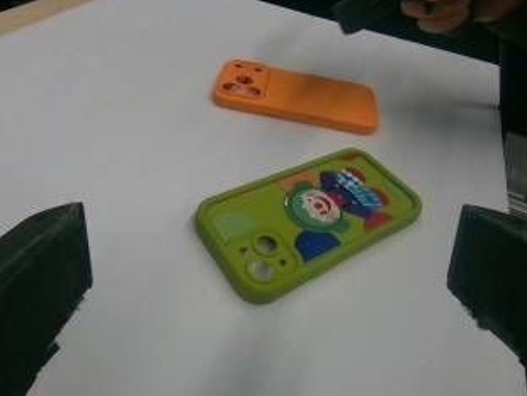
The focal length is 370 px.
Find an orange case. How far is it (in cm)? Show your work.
Position in the image: (296, 94)
Edge pixels: (216, 80), (378, 112)
Apparent span = sqrt((378 - 216)**2 + (112 - 80)**2) = 165 px
Actual span ~ 15.3 cm
Distance = focal length * actual span / apparent span = 370 * 15.3 / 165 = 34.3 cm
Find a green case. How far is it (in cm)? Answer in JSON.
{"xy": [310, 221], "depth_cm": 23.7}
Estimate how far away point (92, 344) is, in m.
0.18
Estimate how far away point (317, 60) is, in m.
0.42
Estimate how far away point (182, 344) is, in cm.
18.5
